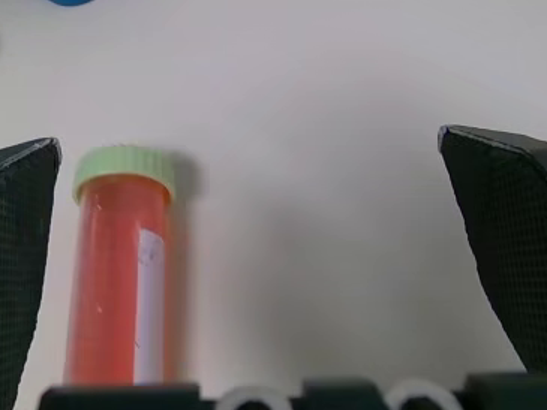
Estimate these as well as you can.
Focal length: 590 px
Going by depth from the camera, is pixel (164, 347) the nearer one relative to pixel (14, 178)? Return a boolean. False
Tell me how far into the scene pixel (327, 295) sits, measured from the camera. (in inches) 7.9
Please tell me the depth of pixel (81, 376) as seen from the camera. (in inches) 6.6
Depth estimate for pixel (534, 223), please. (in inches) 3.2
Checking: how far is pixel (246, 247) from my camera right now (inches)? 8.2
